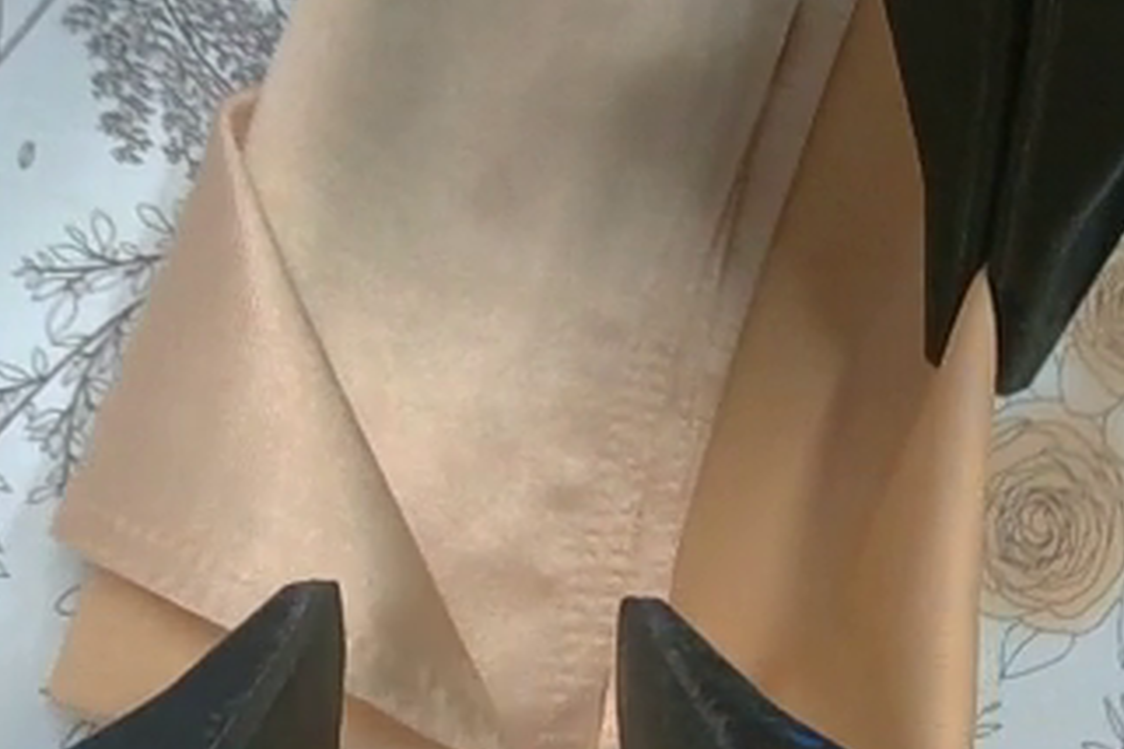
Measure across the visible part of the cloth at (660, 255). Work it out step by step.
True span: about 11.6 cm
Edges: (226, 118), (987, 358)
Apparent span = sqrt((987 - 226)^2 + (358 - 118)^2) = 798 px
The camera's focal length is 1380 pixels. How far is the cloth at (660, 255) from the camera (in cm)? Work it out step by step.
Depth = focal length * true span / apparent span = 1380 * 11.6 / 798 = 20.1 cm
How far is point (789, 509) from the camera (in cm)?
22.0
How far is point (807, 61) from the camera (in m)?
0.225
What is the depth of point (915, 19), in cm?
15.6
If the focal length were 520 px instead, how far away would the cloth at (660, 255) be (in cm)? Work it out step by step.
Depth = focal length * true span / apparent span = 520 * 11.6 / 798 = 7.6 cm
